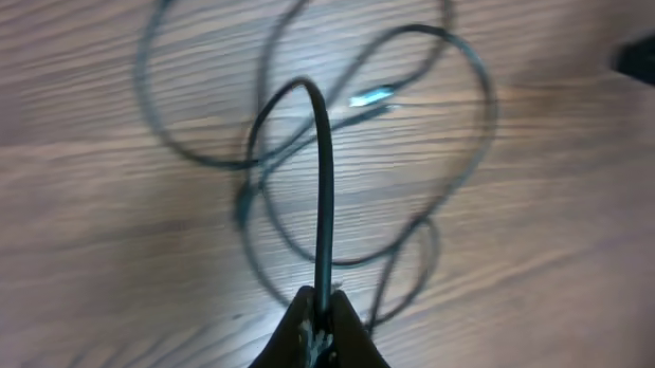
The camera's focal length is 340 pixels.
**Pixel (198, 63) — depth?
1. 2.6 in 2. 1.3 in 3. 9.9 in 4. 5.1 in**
3

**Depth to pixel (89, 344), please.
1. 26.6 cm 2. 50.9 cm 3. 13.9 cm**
1

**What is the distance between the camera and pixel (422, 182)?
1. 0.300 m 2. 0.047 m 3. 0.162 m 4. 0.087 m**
1

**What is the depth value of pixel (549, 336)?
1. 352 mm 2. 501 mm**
1

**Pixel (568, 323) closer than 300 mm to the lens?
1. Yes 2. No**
2

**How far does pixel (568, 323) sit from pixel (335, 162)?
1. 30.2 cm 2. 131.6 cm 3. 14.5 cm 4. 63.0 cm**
1

